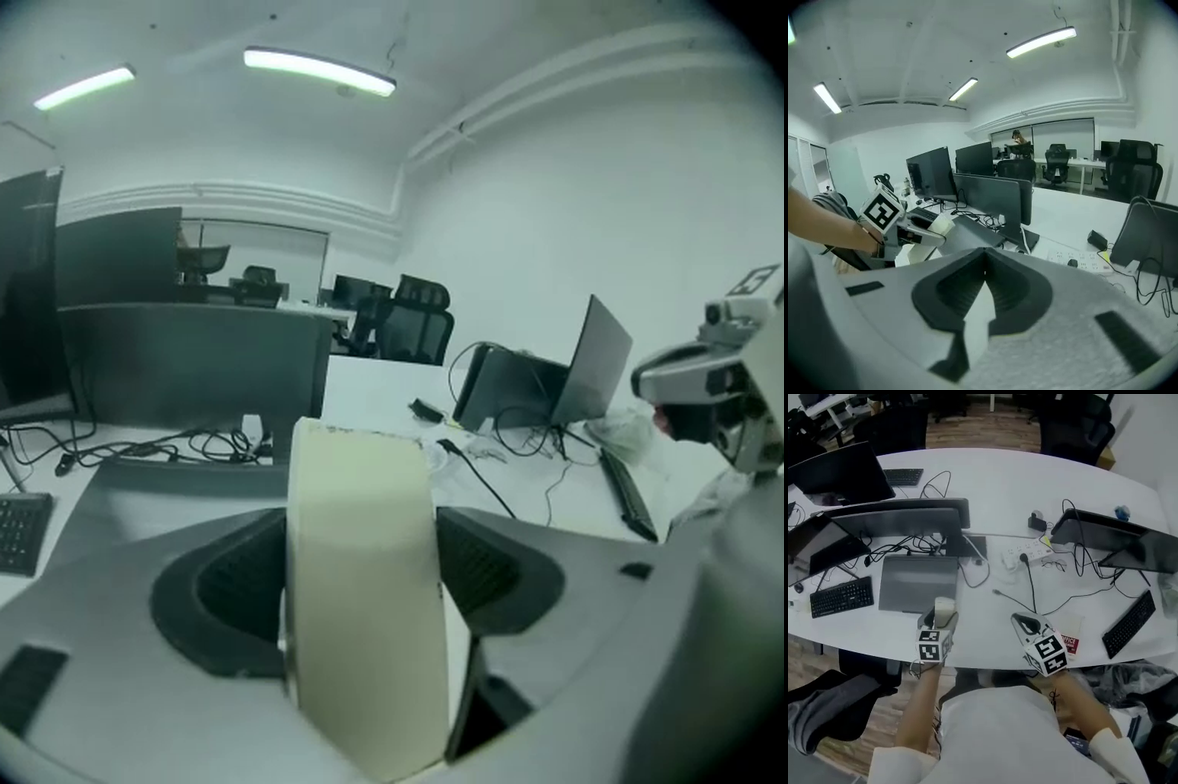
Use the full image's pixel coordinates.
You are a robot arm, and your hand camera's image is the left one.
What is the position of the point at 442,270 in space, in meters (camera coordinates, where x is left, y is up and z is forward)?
(-0.564, 1.321, 2.350)

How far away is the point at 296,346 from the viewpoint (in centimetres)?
37.7

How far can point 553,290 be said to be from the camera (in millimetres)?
1338

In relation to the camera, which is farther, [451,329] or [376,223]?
[376,223]

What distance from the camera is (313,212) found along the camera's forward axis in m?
2.41

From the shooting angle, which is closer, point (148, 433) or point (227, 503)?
point (227, 503)

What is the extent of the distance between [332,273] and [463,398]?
314.2 centimetres

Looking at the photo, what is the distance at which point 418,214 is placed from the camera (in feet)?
8.85

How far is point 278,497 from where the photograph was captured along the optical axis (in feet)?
0.97

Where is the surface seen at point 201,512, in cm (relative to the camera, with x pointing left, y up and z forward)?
(25.3, -16.6, 22.7)

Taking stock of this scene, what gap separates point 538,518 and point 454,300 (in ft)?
7.03

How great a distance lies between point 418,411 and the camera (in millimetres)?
672

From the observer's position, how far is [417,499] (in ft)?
0.30

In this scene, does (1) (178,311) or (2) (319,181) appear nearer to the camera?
(1) (178,311)

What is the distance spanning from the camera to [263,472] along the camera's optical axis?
327mm

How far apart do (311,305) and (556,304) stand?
2.74 metres

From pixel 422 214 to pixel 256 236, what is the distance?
2279 millimetres

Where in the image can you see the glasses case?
(365, 599)
